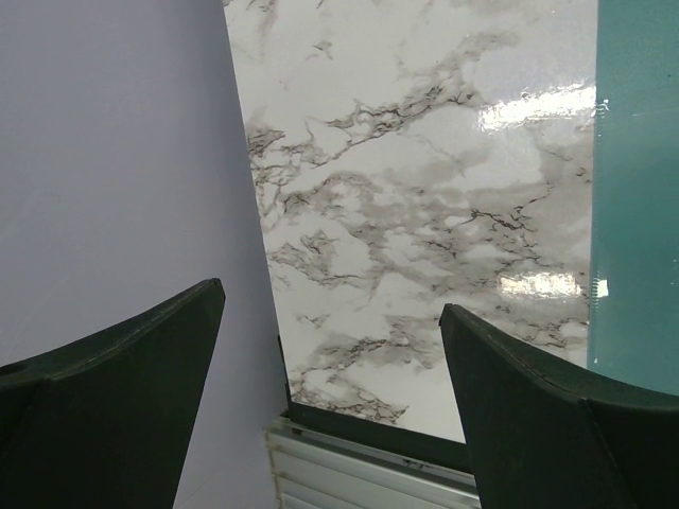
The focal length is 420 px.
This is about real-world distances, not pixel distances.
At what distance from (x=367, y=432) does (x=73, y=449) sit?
0.295 metres

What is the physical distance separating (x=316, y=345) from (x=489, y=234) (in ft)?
0.556

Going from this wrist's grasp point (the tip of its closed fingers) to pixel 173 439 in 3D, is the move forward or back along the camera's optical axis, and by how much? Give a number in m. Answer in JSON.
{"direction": "back", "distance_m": 0.036}

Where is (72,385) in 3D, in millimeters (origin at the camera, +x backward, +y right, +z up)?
(-74, -48, -23)

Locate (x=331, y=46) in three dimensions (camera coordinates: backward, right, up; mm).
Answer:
(-271, -7, 140)

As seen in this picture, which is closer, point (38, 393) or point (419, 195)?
point (38, 393)

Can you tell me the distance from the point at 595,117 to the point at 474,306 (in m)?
0.122

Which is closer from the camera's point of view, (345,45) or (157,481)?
(157,481)

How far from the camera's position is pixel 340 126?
0.926ft

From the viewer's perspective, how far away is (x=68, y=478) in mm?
71

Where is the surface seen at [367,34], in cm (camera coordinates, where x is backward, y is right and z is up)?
(-25.6, 1.6, 14.0)

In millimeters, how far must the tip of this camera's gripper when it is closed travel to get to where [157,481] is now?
71

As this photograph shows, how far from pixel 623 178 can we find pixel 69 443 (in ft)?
0.773

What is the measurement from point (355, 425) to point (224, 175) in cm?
23.9

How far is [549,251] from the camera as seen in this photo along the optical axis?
22.7cm

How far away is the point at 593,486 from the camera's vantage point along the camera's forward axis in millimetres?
62

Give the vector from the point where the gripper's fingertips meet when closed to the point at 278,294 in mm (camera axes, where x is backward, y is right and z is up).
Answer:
(-204, -48, -11)

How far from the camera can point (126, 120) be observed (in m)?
0.289

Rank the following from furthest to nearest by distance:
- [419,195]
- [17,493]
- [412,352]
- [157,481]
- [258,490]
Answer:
[258,490] → [412,352] → [419,195] → [157,481] → [17,493]

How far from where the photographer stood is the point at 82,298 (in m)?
0.268

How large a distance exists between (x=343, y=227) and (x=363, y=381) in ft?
0.397

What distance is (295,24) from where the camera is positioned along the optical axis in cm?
28.3

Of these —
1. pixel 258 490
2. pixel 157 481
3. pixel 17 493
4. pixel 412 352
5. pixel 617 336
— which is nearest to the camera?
pixel 17 493

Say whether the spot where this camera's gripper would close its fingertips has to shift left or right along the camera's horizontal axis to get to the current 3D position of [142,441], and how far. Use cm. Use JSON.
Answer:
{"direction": "left", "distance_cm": 4.0}

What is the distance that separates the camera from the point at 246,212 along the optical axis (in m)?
0.375

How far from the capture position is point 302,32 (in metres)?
0.281

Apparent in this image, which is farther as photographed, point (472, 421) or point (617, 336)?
point (617, 336)
